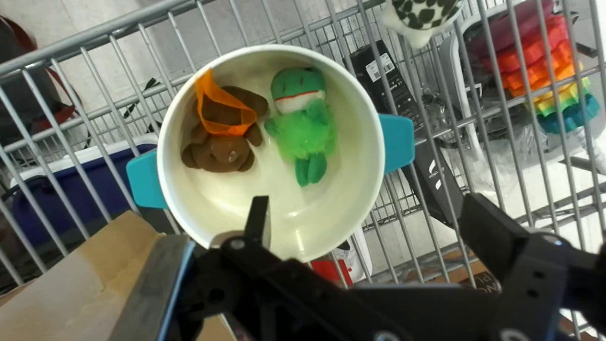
> The white pot at (304, 213) farther than the point at (167, 256) by? Answer in a sentence.
From the camera, the white pot at (304, 213) is more distant than the point at (167, 256) by 129 millimetres.
> Please report the distance between the lens and the broccoli at (304, 132). Answer in a sentence.
Looking through the camera, the broccoli at (304, 132) is about 210 millimetres away.
> Which one is deeper in the image, the point at (418, 53) or the point at (154, 17)? Answer in a sentence.
When the point at (154, 17) and the point at (418, 53) are compared by camera distance, the farther is the point at (418, 53).
> How far is the point at (130, 221) from me, looking through this camera? Answer in a sentence.
The camera's distance to the point at (130, 221) comes out to 235 millimetres.
> Is the point at (94, 244) in front of the point at (167, 278), as seen from the camera?
No
